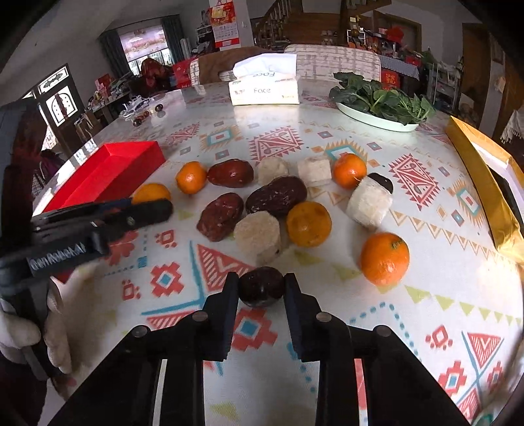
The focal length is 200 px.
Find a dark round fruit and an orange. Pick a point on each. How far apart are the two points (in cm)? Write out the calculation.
Dark round fruit: at (261, 287), depth ~ 10.8 cm
Orange: at (308, 221), depth ~ 12.8 cm
Difference in the image plane ~ 4.8 cm
Depth difference = 12.8 - 10.8 = 2.0 cm
Distance = sqrt(difference in the image plane**2 + depth difference**2) = sqrt(4.8**2 + 2.0**2) = 5.2 cm
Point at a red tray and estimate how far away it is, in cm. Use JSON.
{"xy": [113, 163], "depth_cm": 30.7}
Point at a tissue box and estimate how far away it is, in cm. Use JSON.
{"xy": [264, 87], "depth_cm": 31.5}
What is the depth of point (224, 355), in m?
0.064
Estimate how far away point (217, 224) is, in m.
0.145
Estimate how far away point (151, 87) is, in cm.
250.1
